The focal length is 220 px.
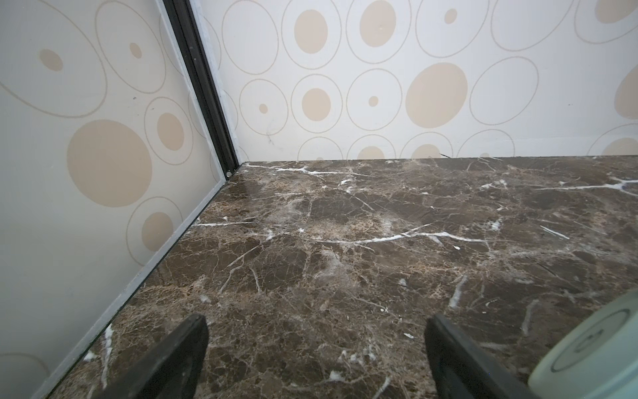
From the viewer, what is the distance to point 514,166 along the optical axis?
0.378 metres

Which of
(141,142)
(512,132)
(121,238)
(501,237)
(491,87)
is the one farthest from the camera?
(512,132)

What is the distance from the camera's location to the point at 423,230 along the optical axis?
28.4 centimetres

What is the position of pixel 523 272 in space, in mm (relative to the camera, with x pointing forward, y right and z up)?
(226, 210, -69)

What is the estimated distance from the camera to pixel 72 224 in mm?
248

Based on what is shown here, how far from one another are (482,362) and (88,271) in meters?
0.376

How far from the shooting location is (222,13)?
1.264 feet

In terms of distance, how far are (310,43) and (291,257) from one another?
0.344 meters

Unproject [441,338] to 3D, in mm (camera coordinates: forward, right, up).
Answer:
(79, 44, -46)

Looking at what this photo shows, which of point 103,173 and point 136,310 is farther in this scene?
point 103,173

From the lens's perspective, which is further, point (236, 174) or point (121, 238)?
point (236, 174)

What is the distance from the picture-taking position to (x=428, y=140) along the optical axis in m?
0.451

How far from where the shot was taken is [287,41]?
395mm

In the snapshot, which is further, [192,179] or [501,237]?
[192,179]

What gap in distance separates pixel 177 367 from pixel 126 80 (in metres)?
0.378

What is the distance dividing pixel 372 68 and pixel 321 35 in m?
0.104

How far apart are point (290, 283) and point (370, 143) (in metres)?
0.331

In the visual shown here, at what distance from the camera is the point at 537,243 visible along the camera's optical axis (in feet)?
0.825

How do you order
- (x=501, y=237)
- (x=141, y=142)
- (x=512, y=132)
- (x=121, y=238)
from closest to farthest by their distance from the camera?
(x=501, y=237)
(x=121, y=238)
(x=141, y=142)
(x=512, y=132)

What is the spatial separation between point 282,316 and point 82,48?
0.360 meters

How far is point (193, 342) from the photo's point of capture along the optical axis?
82 millimetres

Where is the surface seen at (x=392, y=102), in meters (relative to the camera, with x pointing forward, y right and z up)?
(0.426, 0.145, 0.172)

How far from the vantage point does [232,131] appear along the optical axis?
1.634ft
